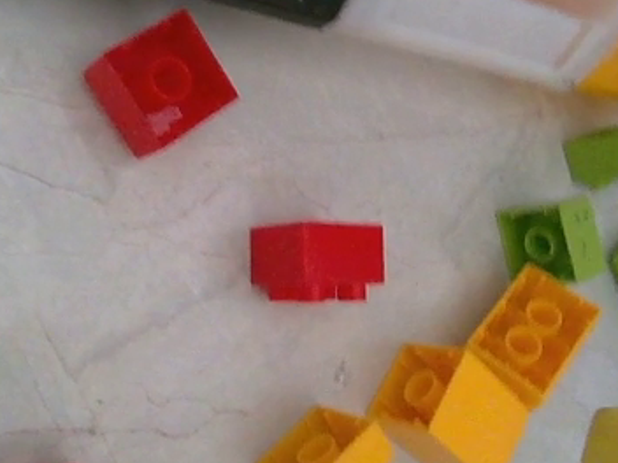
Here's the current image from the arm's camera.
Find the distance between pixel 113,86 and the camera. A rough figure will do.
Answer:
19 centimetres or so.
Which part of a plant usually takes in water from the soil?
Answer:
The roots
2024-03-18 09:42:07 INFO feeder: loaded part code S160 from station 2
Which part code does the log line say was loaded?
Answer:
S160
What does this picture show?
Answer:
Red, green and yellow-orange toy building bricks are scattered on a pale, marble-like surface, with a blurry white and black object at the top edge.
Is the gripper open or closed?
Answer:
I can't tell, because no gripper jaws can be clearly made out in the photo.
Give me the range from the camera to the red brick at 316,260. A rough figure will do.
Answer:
Looks like 21 centimetres.
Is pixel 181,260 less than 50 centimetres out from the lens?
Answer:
Yes.
